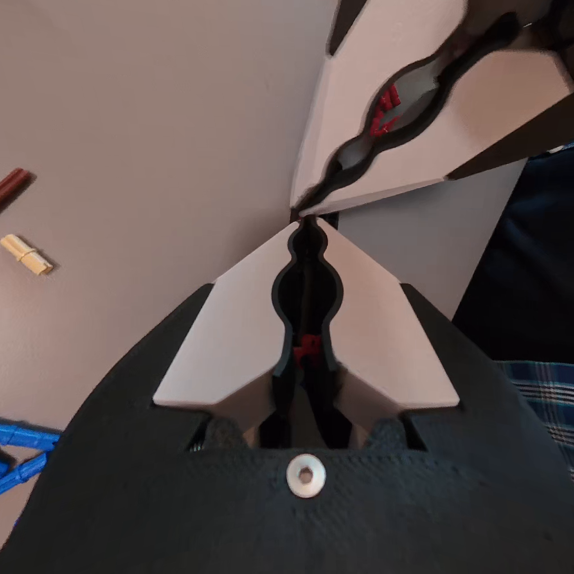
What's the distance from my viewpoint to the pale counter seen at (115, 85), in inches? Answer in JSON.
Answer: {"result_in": 4.9}
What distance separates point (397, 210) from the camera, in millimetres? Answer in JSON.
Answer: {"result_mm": 188}
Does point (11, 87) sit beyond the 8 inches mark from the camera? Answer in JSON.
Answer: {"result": false}
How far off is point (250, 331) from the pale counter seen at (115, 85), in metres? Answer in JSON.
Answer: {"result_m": 0.117}
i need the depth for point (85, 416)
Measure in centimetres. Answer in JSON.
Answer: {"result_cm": 6.7}
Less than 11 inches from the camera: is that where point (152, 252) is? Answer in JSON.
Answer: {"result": true}
